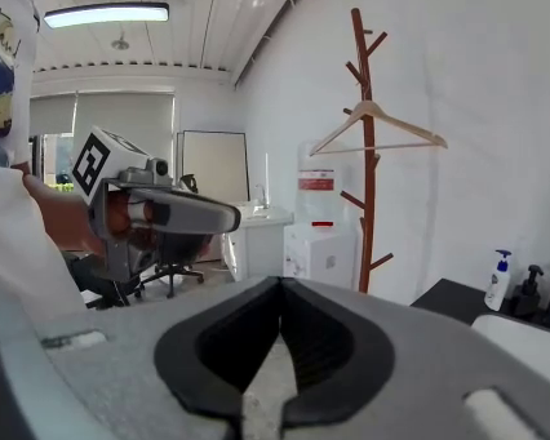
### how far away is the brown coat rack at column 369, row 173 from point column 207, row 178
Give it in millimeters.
2438 mm

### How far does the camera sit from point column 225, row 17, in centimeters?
142.2 cm

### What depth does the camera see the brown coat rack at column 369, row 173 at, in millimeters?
545 mm

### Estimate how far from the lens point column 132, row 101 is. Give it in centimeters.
239.2 cm

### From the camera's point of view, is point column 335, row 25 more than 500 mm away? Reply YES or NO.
YES

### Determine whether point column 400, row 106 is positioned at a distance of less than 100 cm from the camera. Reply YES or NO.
YES

